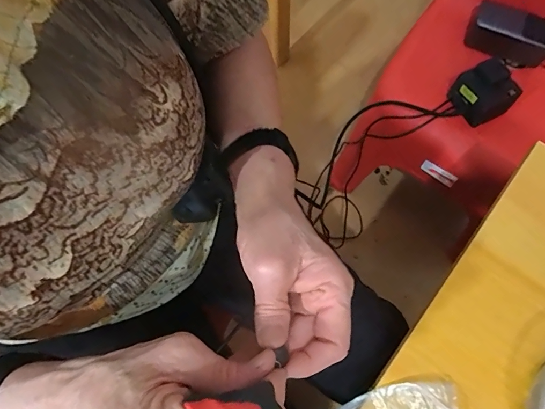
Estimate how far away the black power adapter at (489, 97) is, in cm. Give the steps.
Edge pixels: (452, 107), (510, 71)
True size ≈ 10.5 cm
Size in pixels = sqrt((510 - 452)^2 + (107 - 71)^2) = 68 px
Focal length ≈ 390 px
Distance = focal length * true size / size in pixels = 390 * 10.5 / 68 = 60.2 cm
